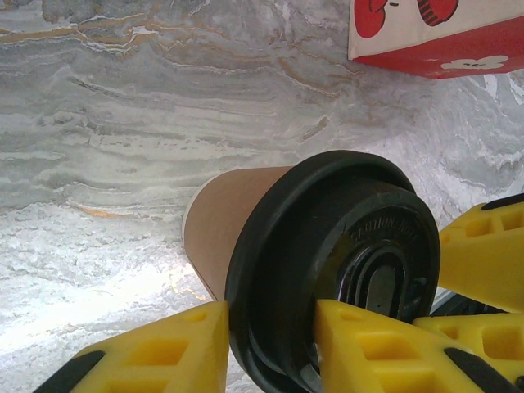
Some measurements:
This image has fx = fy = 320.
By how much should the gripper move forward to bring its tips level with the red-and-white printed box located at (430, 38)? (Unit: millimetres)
122 millimetres
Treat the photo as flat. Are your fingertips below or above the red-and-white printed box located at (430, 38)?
Below
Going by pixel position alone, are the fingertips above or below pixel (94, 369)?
Above
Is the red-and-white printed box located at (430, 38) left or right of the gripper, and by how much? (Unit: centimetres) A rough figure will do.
Right: 9 centimetres
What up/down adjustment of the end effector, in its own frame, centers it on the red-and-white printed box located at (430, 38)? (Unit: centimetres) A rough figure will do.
Up: 7 centimetres
